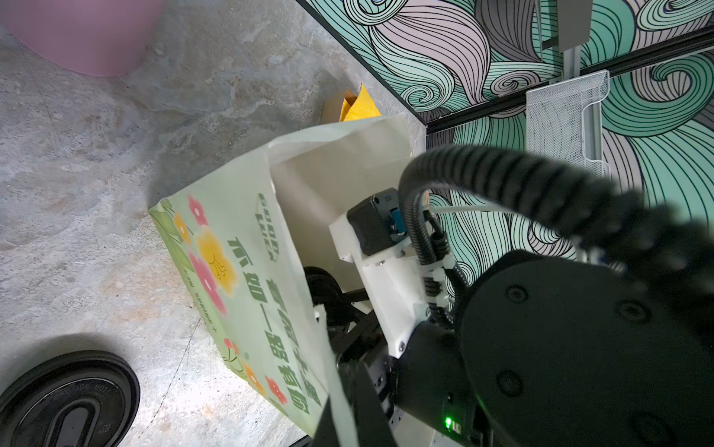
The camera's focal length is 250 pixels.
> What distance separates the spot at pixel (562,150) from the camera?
~23.8 in.
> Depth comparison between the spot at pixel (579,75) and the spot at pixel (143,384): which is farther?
The spot at pixel (579,75).
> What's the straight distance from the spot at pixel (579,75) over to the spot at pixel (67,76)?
~37.0 in.
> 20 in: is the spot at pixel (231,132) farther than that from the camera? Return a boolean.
False
